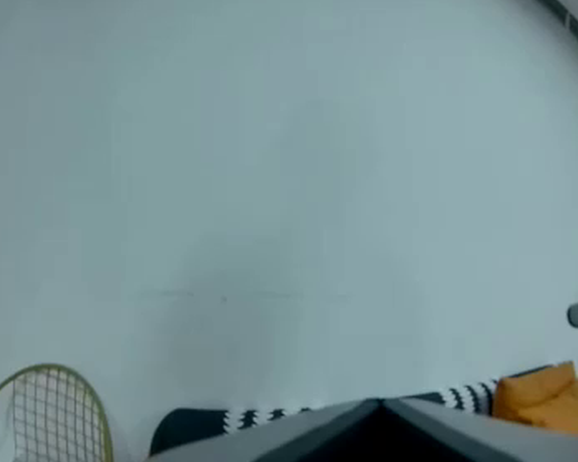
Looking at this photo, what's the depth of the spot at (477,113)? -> 75.4cm
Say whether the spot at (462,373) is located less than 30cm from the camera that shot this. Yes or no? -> no
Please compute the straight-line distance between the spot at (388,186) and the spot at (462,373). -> 72.3cm
